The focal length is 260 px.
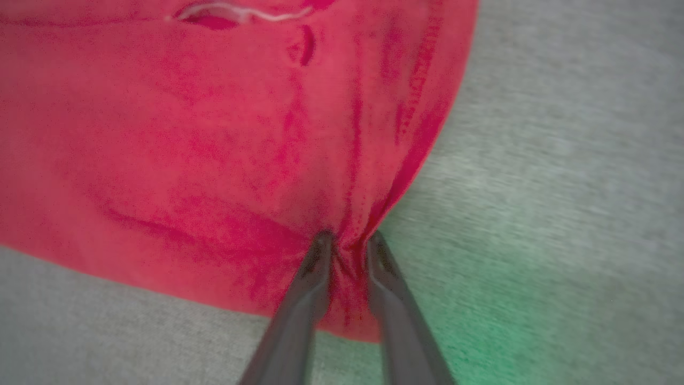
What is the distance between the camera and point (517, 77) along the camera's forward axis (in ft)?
0.262

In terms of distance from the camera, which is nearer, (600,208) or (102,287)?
(600,208)

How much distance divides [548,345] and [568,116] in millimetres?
71

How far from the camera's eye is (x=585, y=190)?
0.078 meters

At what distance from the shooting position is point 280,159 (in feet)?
0.297

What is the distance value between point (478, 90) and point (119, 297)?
157 mm

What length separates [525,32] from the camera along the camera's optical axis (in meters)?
0.080

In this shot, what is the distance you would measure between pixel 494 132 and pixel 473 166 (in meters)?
0.012

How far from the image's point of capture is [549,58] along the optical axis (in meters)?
0.079

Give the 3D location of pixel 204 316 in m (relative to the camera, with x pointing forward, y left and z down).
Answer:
(0.100, 0.052, 0.047)

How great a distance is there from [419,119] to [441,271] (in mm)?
48

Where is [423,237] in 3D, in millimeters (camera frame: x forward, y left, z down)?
(84, -26, 15)

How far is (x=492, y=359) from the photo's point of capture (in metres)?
0.083

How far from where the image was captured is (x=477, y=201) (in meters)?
0.082

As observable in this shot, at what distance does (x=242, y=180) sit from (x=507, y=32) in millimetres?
98

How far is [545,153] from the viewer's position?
0.079 m

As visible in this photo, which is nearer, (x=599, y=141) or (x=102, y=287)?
(x=599, y=141)

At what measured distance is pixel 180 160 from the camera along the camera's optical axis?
96 millimetres

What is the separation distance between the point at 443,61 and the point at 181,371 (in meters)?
0.148

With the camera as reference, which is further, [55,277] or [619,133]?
[55,277]

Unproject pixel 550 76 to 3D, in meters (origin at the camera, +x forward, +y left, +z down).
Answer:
(0.079, -0.064, -0.035)
